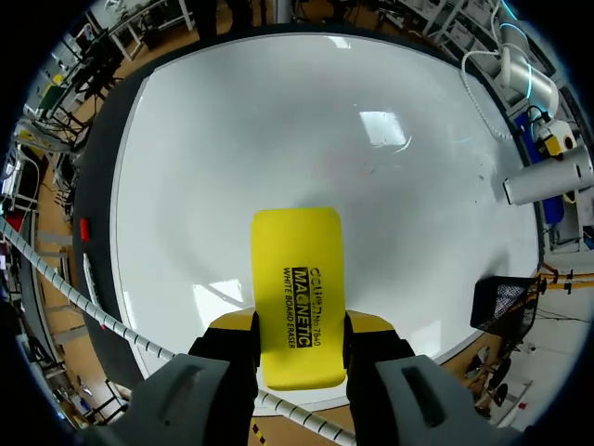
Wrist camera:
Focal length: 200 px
[request] Depth estimate for the spot at pixel (408, 220), please.
[reply] In this image, the depth of the spot at pixel (408, 220) is roughly 194mm.
[request] what depth is the spot at pixel (459, 152) at
[reply] From the viewpoint of this photo, the spot at pixel (459, 152) is 214mm away.
[request] The spot at pixel (246, 76) to the spot at pixel (376, 202), how far?
[reply] The distance separating the spot at pixel (246, 76) and the spot at pixel (376, 202) is roughly 245mm.
[request] What is the distance between the camera and the spot at pixel (376, 202)?
[reply] The photo places the spot at pixel (376, 202) at a depth of 194mm.
[request] Say the depth of the spot at pixel (365, 77).
[reply] Along the camera's viewing axis, the spot at pixel (365, 77) is 219mm out.
